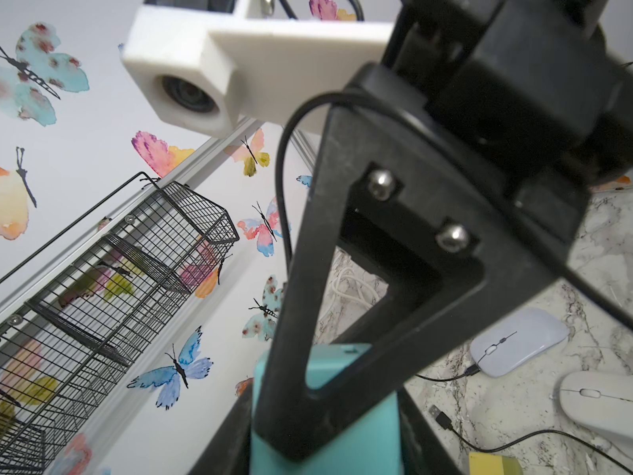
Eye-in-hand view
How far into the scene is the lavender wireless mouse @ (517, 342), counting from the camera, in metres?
Approximately 0.346 m
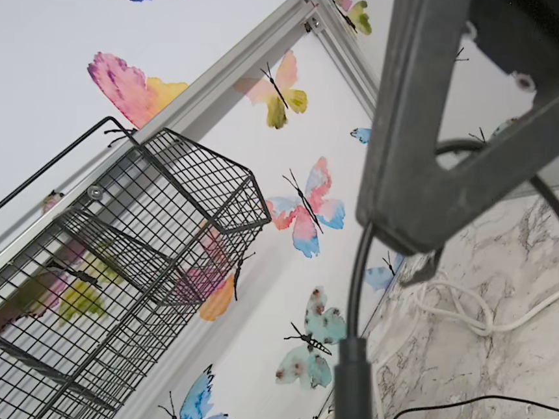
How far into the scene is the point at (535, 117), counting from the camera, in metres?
Approximately 0.074 m
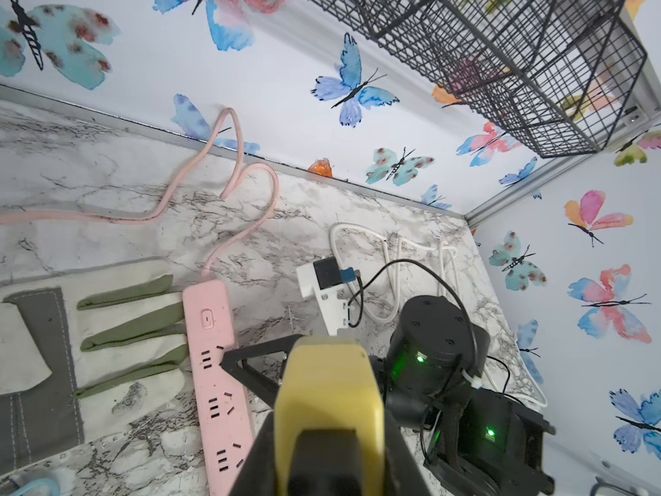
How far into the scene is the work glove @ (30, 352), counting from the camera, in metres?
Approximately 0.232 m
